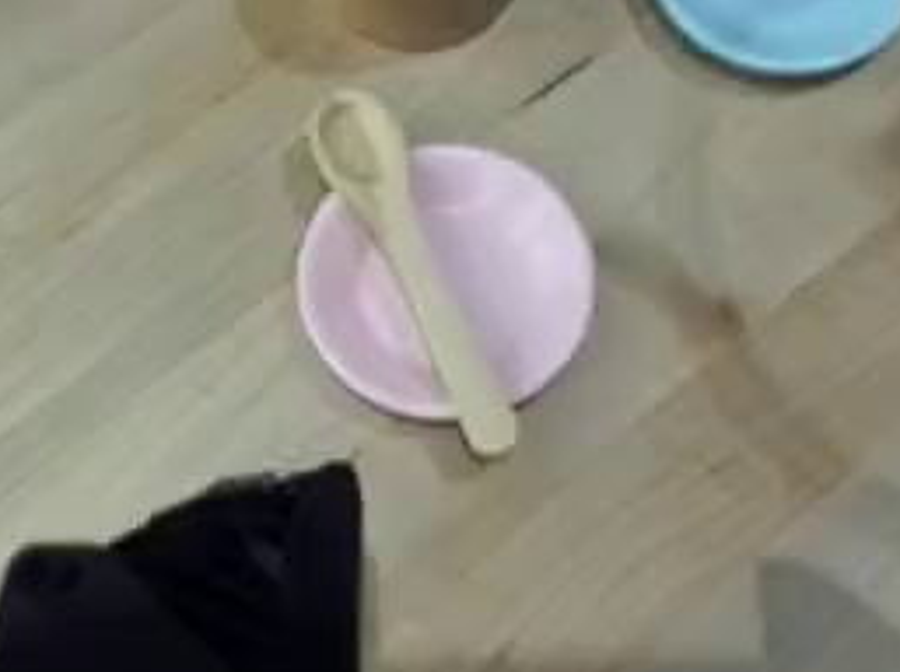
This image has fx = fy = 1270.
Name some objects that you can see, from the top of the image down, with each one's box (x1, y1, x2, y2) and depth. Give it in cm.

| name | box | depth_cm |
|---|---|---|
| wooden spoon | [308, 88, 518, 458] | 34.8 |
| pink plate | [298, 147, 595, 420] | 34.6 |

